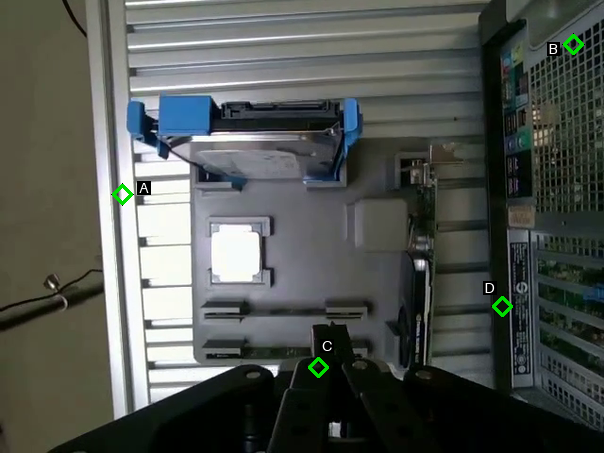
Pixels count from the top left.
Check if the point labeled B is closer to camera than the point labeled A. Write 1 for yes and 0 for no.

1

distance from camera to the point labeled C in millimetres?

111 mm

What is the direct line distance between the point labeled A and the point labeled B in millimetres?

373 mm

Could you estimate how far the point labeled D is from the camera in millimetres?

328 mm

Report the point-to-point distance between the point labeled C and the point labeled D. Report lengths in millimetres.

280 mm

